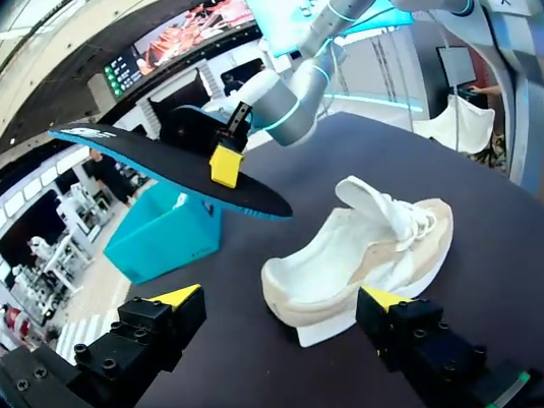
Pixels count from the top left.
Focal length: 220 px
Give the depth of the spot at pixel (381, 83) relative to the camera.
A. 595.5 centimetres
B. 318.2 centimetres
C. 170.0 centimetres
B.
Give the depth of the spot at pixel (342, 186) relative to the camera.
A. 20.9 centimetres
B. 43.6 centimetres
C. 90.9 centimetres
A.
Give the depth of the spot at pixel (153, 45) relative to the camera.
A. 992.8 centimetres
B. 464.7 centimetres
B.
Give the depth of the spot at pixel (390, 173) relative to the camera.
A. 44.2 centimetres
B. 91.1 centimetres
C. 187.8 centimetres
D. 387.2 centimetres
A.
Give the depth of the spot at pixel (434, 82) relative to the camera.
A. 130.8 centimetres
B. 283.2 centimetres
A.
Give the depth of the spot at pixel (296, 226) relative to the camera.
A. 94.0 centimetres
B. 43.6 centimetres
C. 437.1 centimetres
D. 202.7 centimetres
B.
